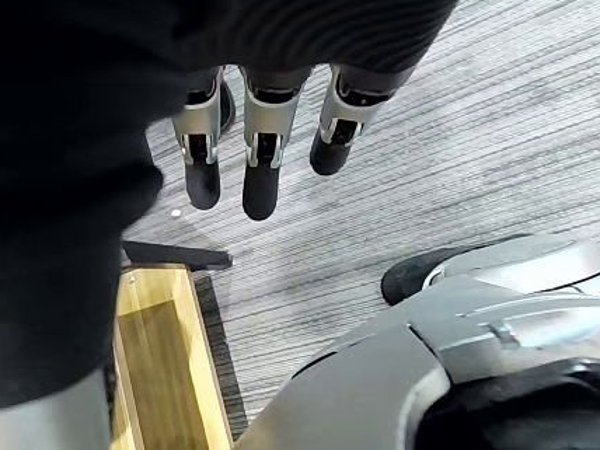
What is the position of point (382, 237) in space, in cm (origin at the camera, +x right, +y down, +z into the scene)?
(9.8, 1.7, 54.0)

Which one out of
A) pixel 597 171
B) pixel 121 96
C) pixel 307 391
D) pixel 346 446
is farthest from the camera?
pixel 597 171

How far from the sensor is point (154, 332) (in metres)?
0.504

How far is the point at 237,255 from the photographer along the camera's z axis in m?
0.587

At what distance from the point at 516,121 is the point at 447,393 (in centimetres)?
49.4

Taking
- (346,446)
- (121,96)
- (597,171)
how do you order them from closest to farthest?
(121,96) < (346,446) < (597,171)

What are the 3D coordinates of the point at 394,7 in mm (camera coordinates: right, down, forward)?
(16, -37, 76)

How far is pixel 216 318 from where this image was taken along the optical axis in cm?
58.9

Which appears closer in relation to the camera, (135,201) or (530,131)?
(135,201)

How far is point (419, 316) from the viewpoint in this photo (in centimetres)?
13.2

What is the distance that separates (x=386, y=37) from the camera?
0.084 meters

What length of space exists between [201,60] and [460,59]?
53.4cm

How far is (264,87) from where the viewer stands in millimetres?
133

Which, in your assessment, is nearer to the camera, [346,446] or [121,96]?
[121,96]

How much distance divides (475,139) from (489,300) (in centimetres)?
43.7

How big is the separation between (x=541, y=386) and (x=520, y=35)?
53.5 cm

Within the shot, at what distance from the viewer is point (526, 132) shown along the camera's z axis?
51.5cm

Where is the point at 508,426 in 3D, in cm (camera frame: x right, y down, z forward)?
(3.8, 3.7, 8.4)

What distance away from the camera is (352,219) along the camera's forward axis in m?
0.551

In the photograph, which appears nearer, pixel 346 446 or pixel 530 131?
pixel 346 446

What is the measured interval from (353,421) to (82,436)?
5.1cm

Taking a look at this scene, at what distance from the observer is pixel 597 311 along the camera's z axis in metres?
0.117

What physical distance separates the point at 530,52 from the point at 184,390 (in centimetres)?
56.2
